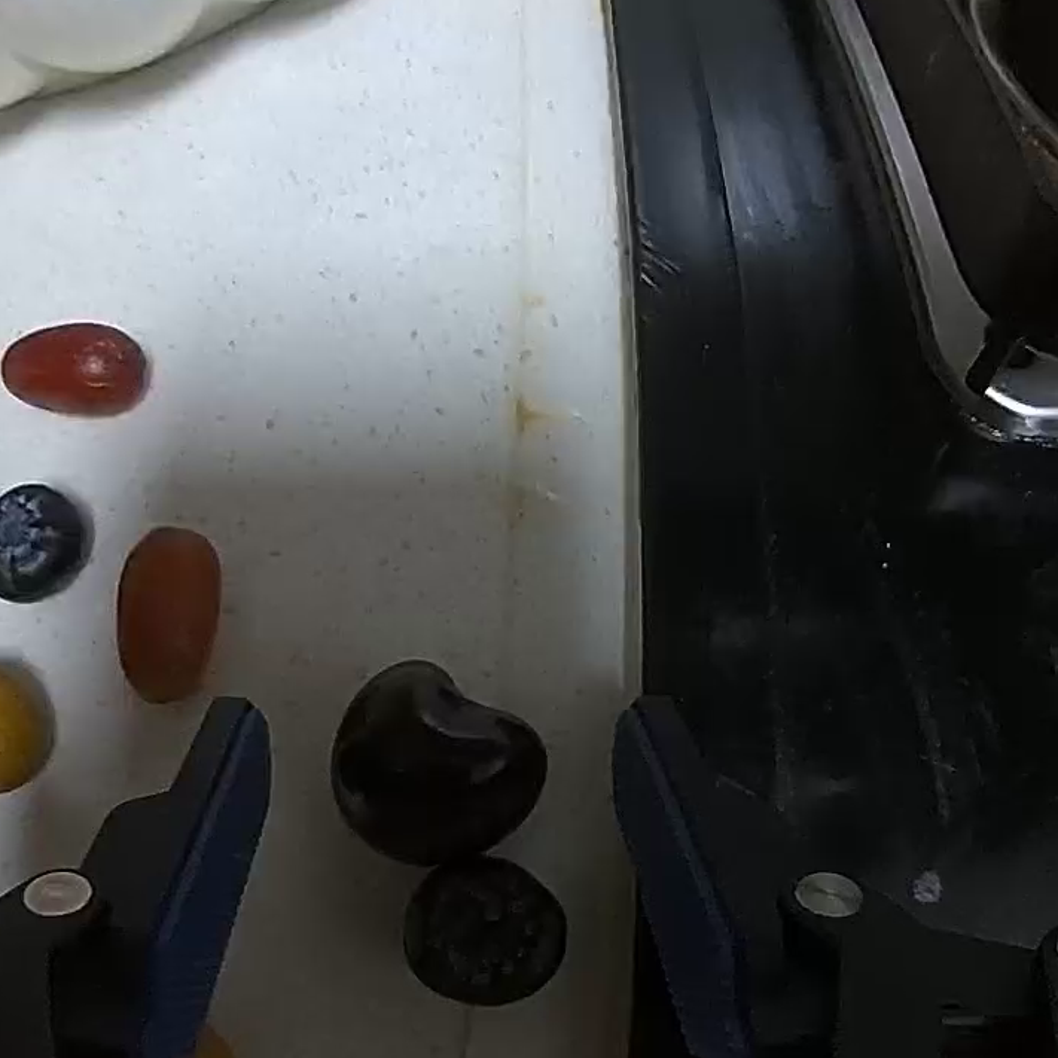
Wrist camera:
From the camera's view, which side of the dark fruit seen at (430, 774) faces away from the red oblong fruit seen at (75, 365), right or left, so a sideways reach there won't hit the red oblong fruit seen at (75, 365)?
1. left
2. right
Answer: 2
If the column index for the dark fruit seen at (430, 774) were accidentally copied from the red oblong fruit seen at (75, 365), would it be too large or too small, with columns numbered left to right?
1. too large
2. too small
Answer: 2
